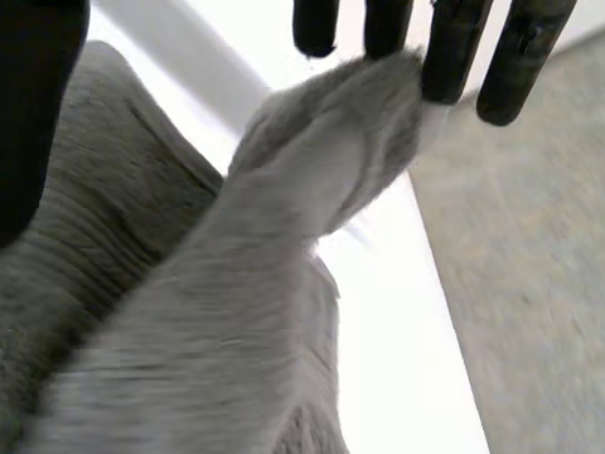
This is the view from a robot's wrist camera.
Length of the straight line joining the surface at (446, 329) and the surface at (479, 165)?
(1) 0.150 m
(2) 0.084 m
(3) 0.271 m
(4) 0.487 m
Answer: 3
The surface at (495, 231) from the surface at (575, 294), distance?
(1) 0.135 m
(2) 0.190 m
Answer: 1
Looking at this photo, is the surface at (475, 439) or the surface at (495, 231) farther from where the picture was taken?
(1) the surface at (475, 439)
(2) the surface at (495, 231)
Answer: 2
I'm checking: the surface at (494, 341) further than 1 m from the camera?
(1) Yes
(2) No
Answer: 2
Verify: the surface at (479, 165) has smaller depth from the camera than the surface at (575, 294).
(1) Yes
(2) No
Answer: 2
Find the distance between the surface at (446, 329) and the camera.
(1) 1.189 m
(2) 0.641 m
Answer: 2
